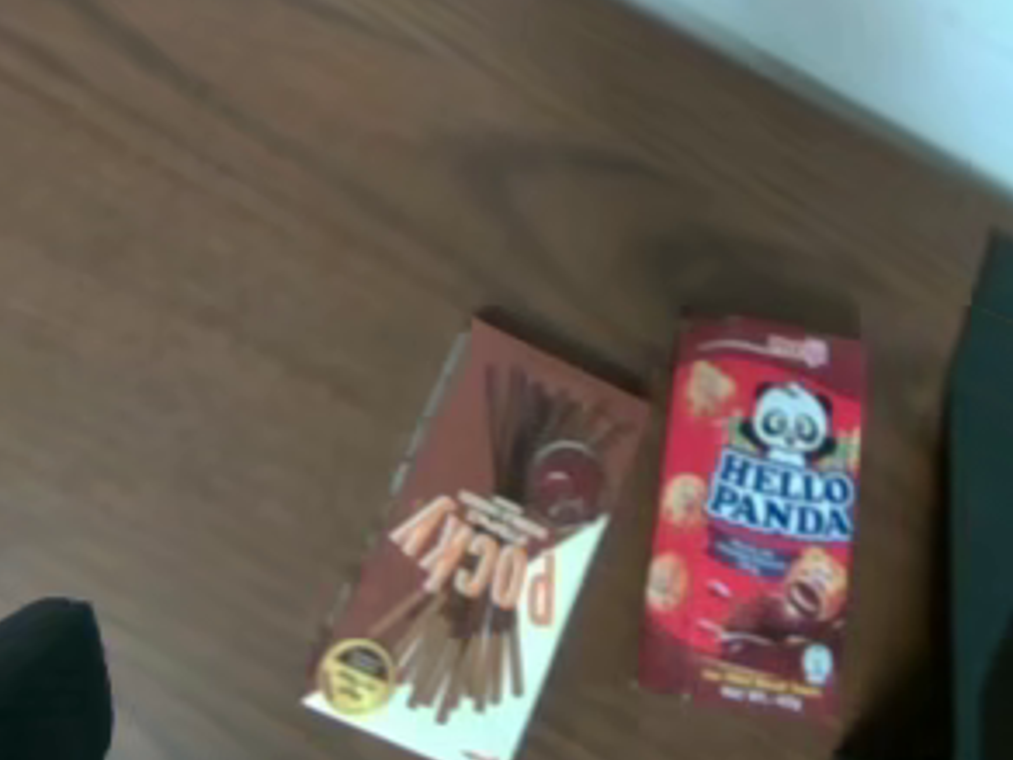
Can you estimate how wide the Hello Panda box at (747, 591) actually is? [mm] Probably around 72 mm.
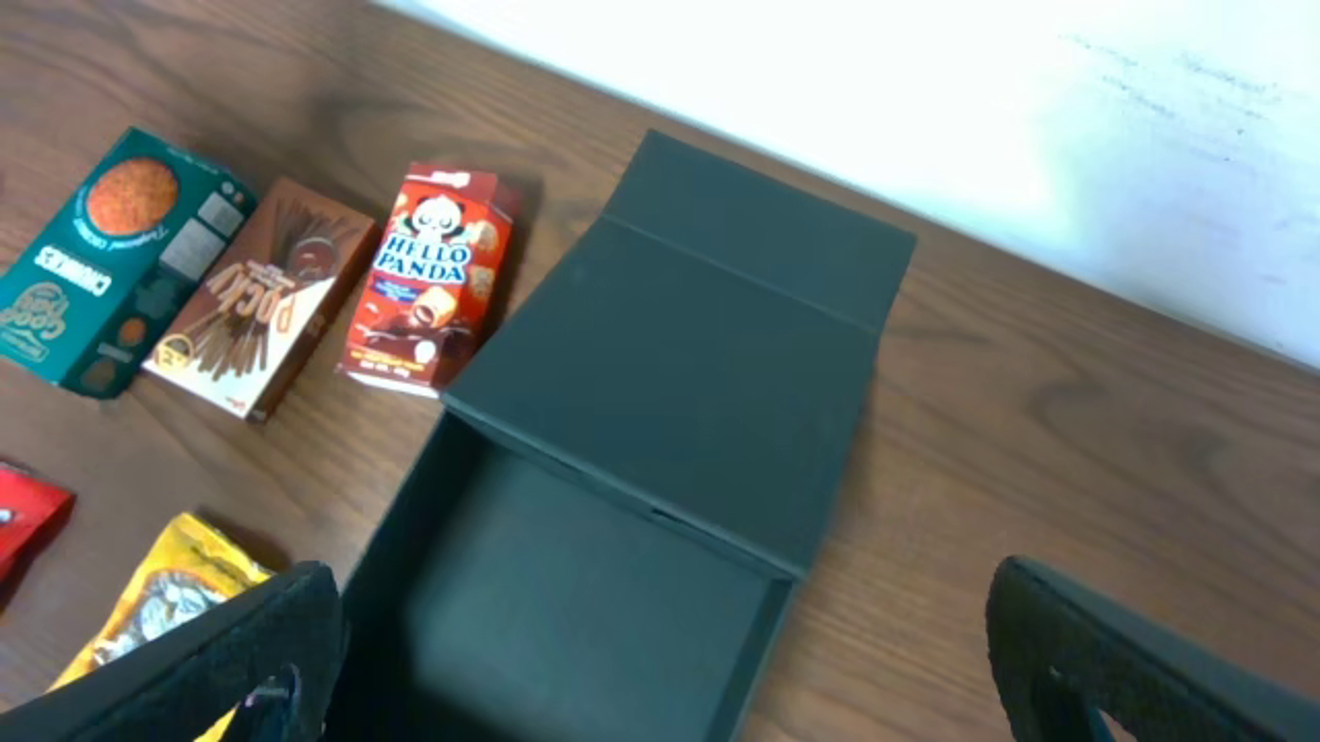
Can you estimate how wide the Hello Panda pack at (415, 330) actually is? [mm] Probably around 73 mm.
